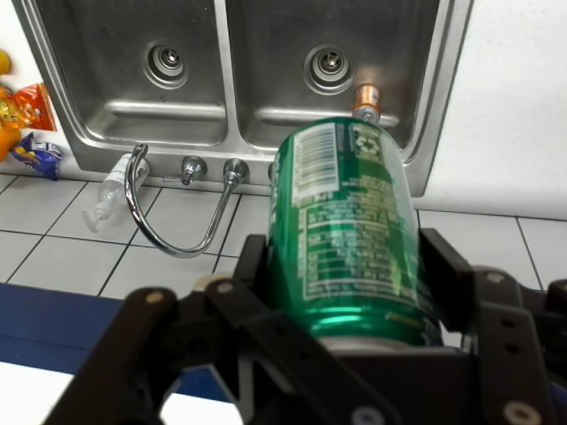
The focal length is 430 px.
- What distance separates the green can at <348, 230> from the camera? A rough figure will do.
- 14 centimeters.
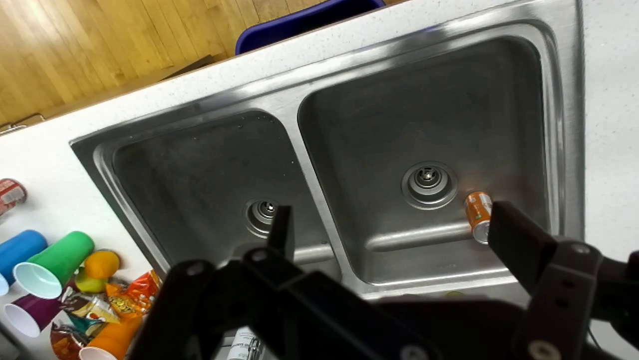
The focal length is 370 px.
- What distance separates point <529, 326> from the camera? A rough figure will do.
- 8 centimeters.
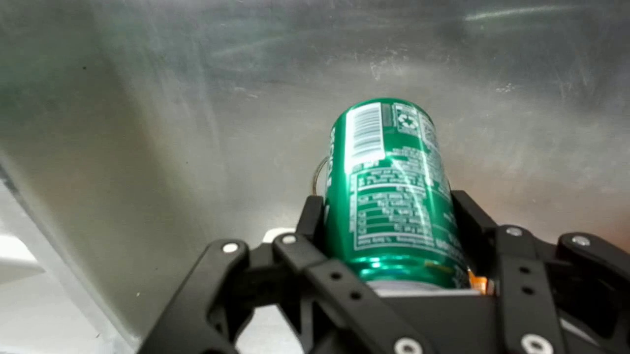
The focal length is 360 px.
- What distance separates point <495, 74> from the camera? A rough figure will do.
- 21 centimeters.
